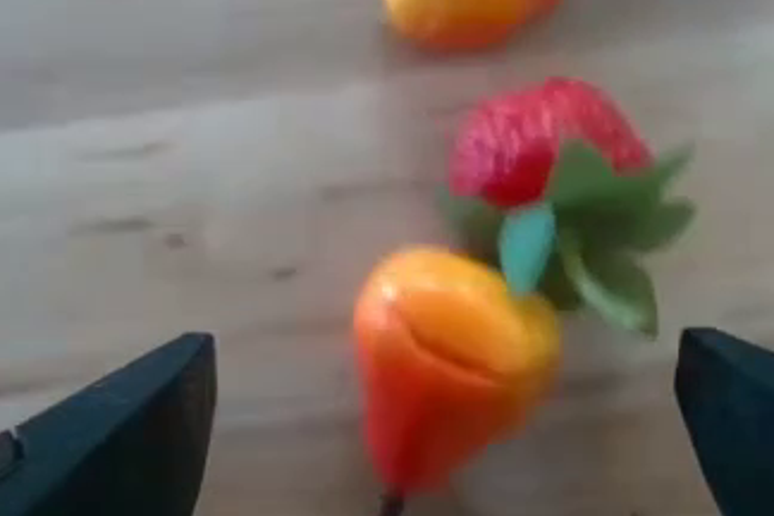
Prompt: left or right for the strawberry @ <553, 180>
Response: The strawberry @ <553, 180> lies to the gripper's right.

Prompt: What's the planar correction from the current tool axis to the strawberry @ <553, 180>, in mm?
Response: Aligning the claw with the strawberry @ <553, 180> in the gripper's frame takes 12 mm right and 24 mm up.

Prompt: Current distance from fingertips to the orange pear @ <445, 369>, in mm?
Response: The distance separating the orange pear @ <445, 369> from the fingertips is 6 mm.

